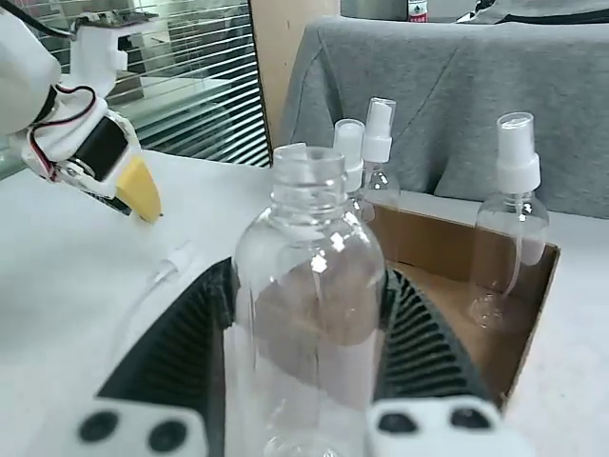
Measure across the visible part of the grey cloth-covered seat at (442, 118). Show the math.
Physical size ≈ 17.0 cm
Edges: (441, 196), (445, 24)
Size in pixels = sqrt((445 - 441)^2 + (196 - 24)^2) = 172 px
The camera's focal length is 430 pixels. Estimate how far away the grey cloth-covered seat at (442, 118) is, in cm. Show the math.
Distance from the camera = focal length * physical size / size in pixels = 430 * 17.0 / 172 = 42.5 cm
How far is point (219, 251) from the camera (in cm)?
45.9
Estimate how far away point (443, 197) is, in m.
0.474
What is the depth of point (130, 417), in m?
0.074
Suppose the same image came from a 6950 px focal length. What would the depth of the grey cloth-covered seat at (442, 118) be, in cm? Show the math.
Distance from the camera = focal length * physical size / size in pixels = 6950 * 17.0 / 172 = 686.9 cm
